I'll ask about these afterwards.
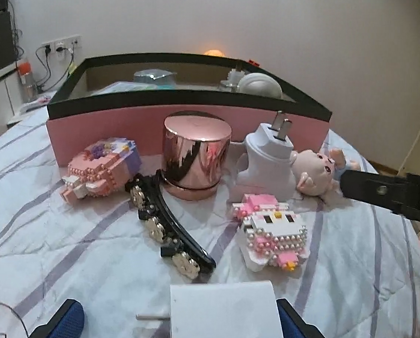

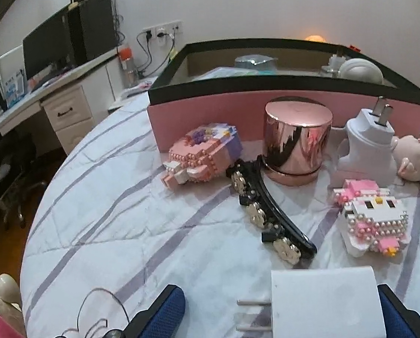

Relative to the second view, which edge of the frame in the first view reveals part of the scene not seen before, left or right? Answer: right
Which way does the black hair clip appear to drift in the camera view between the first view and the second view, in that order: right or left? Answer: right
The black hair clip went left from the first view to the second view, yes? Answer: no
